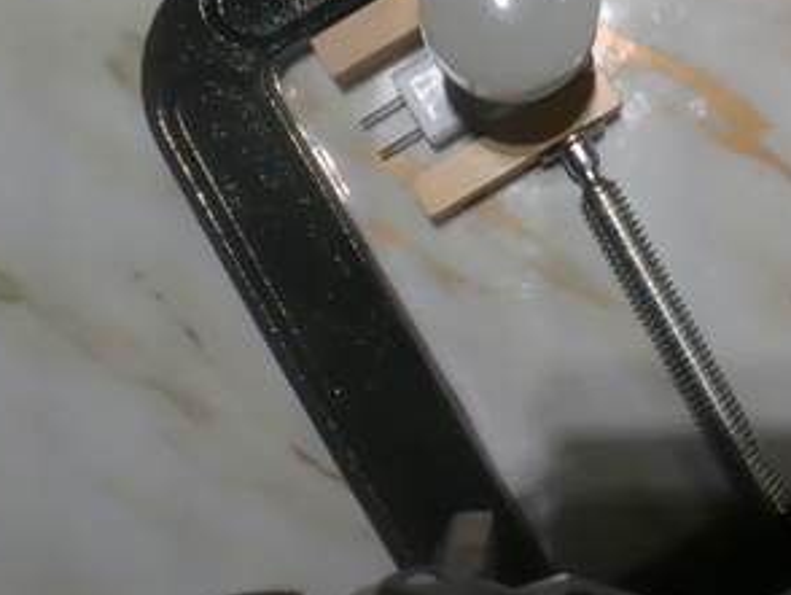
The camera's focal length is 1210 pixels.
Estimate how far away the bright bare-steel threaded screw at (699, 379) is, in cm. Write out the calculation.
Real size ~ 14.4 cm
Opposite edges: (567, 144), (772, 510)
Size in pixels = sqrt((772 - 567)**2 + (510 - 144)**2) = 420 px
Depth = focal length * real size / size in pixels = 1210 * 14.4 / 420 = 41.5 cm
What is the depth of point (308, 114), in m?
0.424
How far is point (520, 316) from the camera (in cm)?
42.8
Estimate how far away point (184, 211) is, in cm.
42.5
